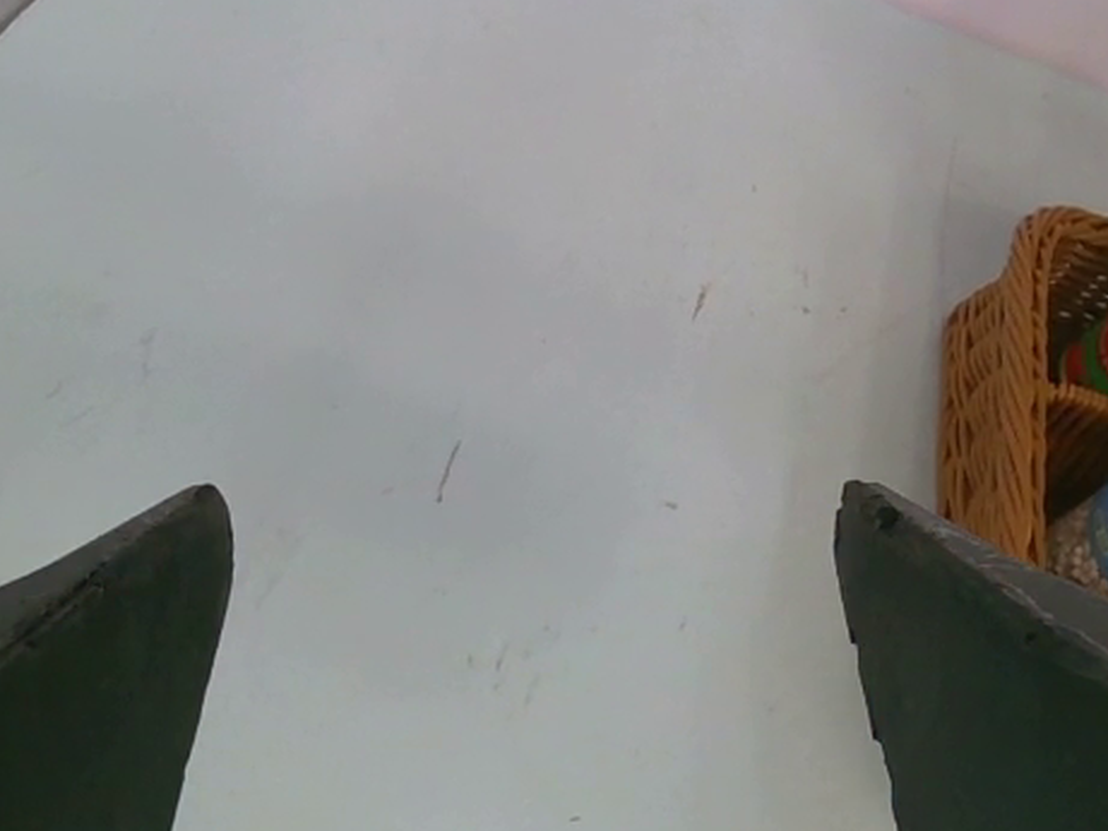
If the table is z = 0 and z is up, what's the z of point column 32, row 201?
0.0 centimeters
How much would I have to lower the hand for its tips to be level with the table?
19.7 centimeters
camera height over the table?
33.0 centimeters
